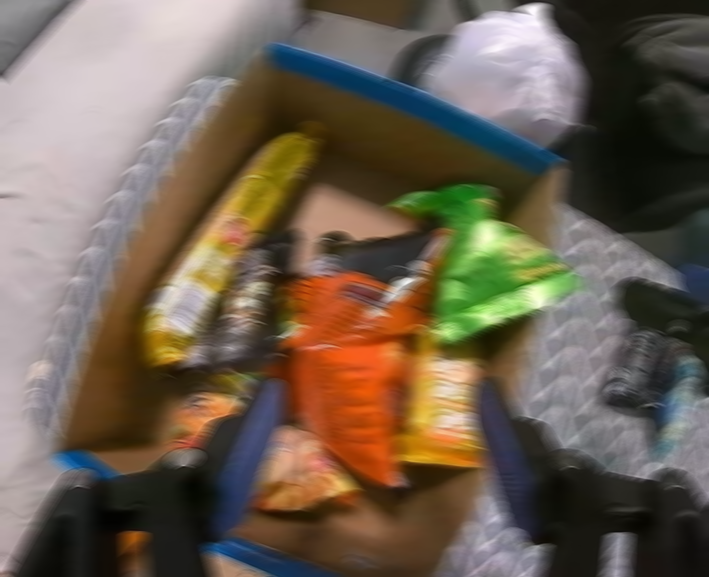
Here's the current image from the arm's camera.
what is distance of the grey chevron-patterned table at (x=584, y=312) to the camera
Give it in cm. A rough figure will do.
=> Roughly 32 cm.
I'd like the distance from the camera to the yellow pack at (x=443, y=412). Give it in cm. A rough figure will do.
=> Around 19 cm.
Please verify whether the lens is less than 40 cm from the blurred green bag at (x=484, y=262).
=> Yes
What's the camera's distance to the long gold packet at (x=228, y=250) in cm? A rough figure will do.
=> Roughly 24 cm from the viewpoint.
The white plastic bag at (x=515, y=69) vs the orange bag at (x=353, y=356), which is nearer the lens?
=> The orange bag is closer.
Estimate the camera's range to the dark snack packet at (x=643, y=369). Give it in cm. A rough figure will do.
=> It's about 29 cm away.
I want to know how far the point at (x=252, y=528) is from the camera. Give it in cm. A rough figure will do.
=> Approximately 20 cm.
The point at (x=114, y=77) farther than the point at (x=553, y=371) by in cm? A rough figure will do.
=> Depth difference is 30 cm.
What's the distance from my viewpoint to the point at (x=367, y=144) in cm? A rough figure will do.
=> Roughly 29 cm.
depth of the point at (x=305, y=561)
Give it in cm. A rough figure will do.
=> Somewhere near 18 cm.
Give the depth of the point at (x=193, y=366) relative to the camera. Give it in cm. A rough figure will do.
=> Around 22 cm.
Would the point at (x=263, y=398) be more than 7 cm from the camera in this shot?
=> Yes
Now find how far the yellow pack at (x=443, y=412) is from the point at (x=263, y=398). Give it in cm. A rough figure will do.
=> It comes to 12 cm.
